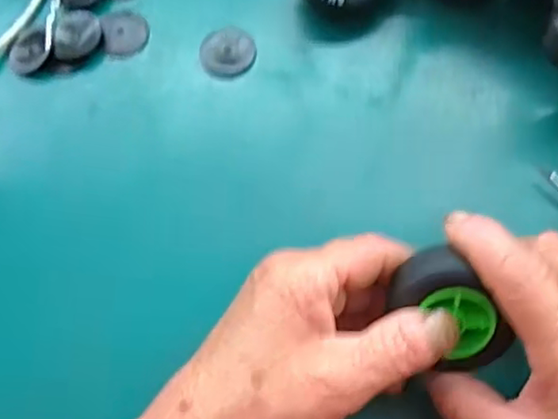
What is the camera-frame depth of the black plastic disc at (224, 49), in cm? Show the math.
Opposite edges: (199, 53), (256, 53)
Actual span parallel to the image plane ≈ 3.0 cm
Apparent span = 256 - 199 = 57 px
Focal length ≈ 640 px
Depth = focal length * actual span / apparent span = 640 * 3.0 / 57 = 33.7 cm
